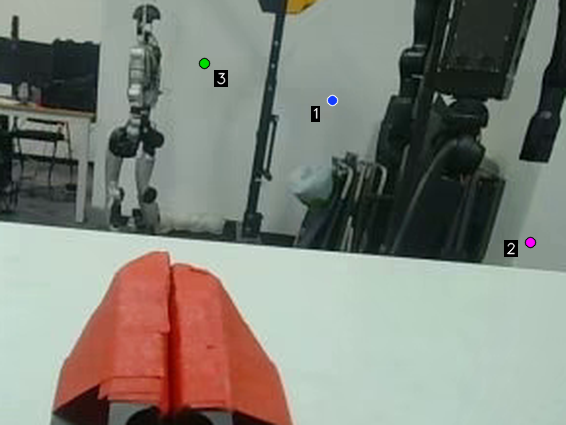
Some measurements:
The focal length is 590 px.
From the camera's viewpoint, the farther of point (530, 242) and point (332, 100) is point (332, 100).
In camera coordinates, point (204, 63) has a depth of 2.7 meters.
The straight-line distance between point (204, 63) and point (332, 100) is 0.6 meters.
